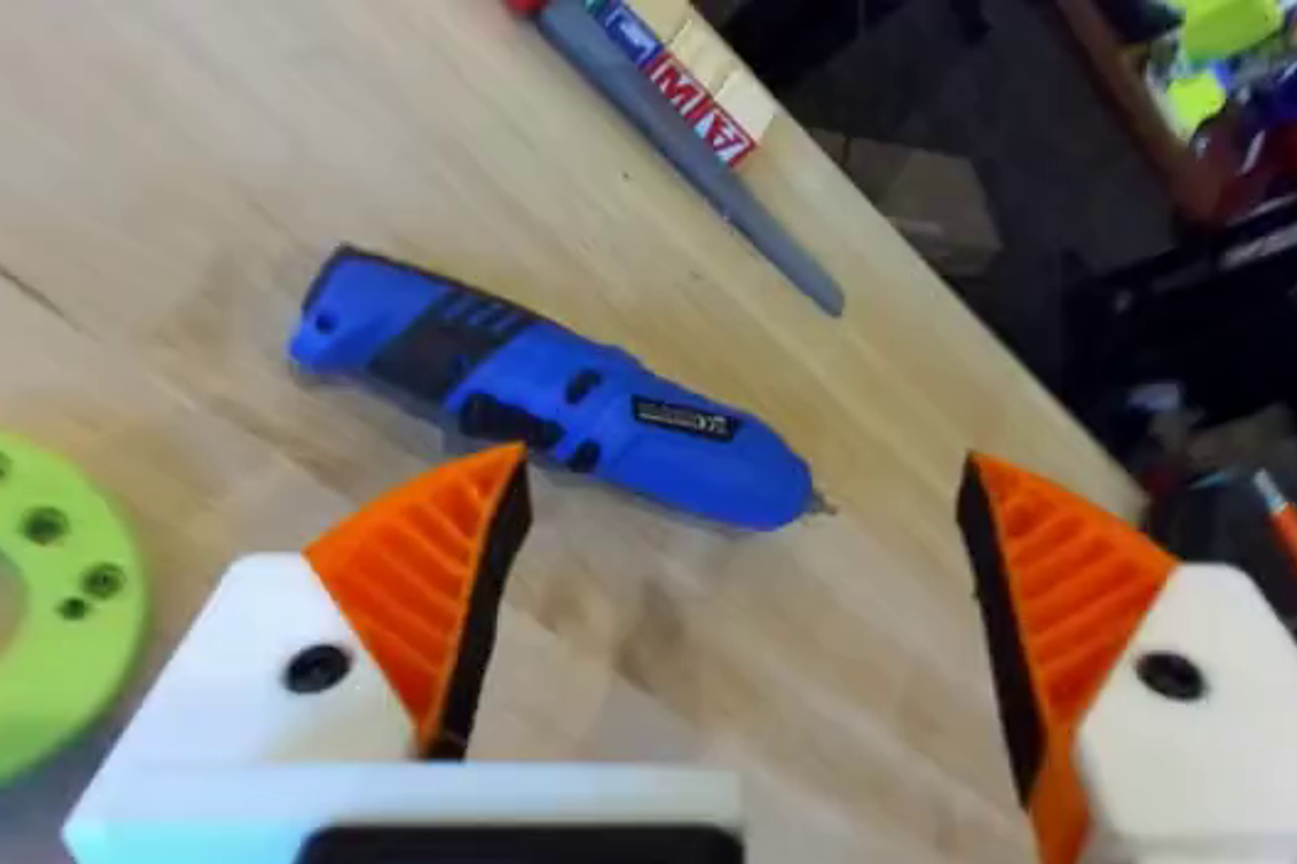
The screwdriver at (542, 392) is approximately 4cm in width.
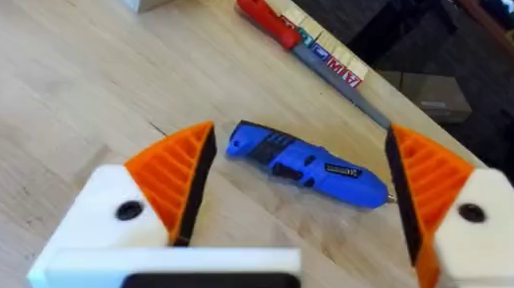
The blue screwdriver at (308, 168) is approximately 5cm in width.
